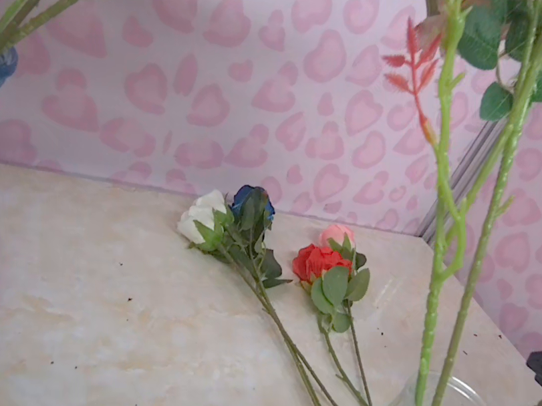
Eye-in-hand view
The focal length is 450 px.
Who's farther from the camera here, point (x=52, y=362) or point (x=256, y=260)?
point (x=256, y=260)
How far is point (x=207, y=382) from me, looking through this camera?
0.430 meters
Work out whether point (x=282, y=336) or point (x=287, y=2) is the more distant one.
point (x=287, y=2)
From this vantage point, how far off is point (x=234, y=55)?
0.654 meters
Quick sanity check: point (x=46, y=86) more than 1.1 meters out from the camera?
no
